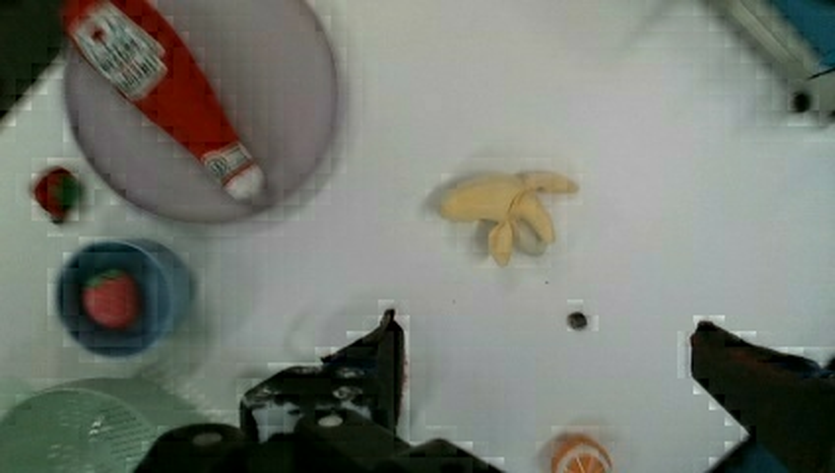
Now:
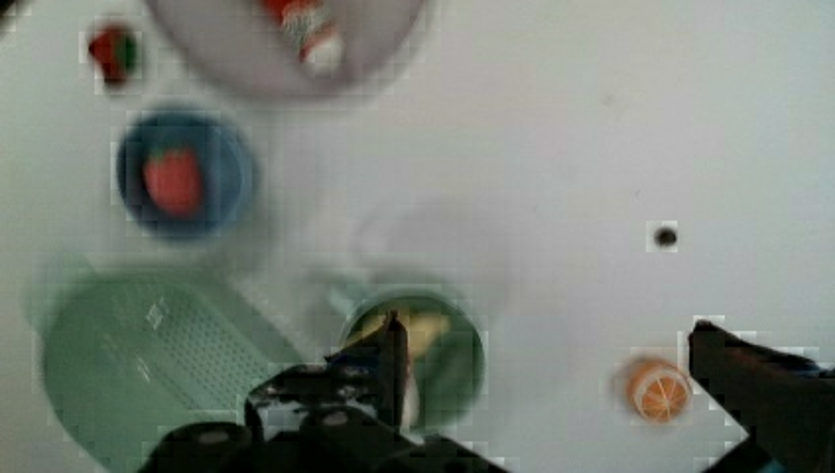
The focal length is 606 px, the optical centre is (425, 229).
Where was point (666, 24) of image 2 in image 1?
out of view
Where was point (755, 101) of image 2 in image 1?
out of view
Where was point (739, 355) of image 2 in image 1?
on the gripper
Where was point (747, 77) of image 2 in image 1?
out of view
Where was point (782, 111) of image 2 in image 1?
out of view
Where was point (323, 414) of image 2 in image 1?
on the gripper
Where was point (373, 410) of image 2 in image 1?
on the gripper
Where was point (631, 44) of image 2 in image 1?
out of view
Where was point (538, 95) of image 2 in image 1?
out of view
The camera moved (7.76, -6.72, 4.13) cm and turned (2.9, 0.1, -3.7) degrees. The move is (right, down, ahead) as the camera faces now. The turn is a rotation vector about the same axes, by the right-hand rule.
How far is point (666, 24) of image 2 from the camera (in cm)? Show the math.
In image 1: out of view, so can't triangulate
Depth by eye ≈ 54.1 cm
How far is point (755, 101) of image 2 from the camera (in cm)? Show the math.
In image 1: out of view, so can't triangulate
Depth by eye ≈ 53.7 cm
